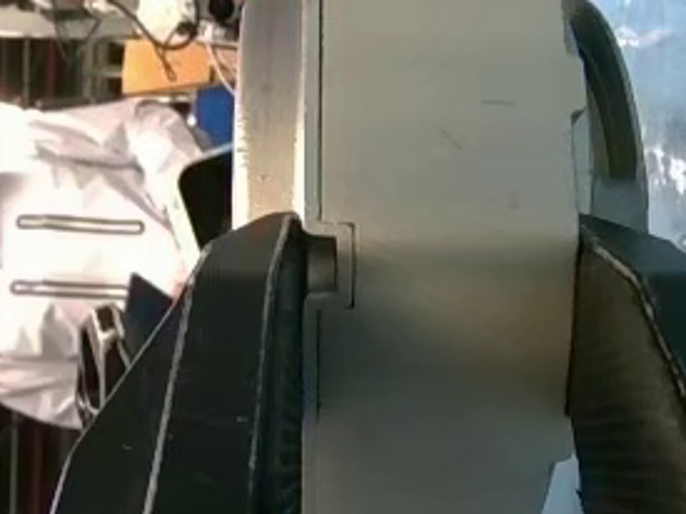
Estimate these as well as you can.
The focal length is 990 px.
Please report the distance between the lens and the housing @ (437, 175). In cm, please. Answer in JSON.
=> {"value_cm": 9}
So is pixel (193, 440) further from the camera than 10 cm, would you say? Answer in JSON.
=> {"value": false}
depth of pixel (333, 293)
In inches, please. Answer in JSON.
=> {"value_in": 4}
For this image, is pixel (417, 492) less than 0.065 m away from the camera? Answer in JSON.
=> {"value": false}
